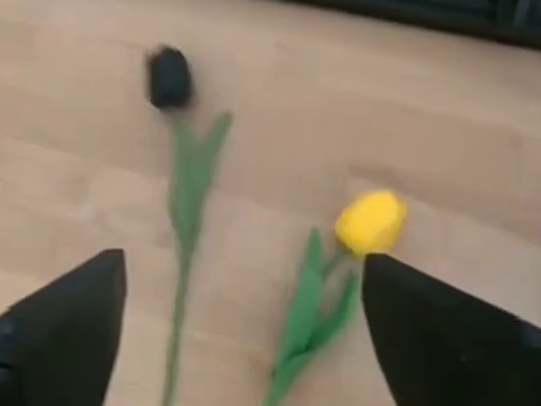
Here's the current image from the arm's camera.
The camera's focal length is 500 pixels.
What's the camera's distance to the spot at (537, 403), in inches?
~2.6 in
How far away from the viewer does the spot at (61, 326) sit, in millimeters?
~66 mm
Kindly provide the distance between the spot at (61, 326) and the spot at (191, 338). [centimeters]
~27.7 cm
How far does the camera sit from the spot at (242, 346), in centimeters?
~33.2 cm
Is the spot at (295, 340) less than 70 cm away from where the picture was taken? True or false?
true
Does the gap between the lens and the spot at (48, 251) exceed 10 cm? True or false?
true
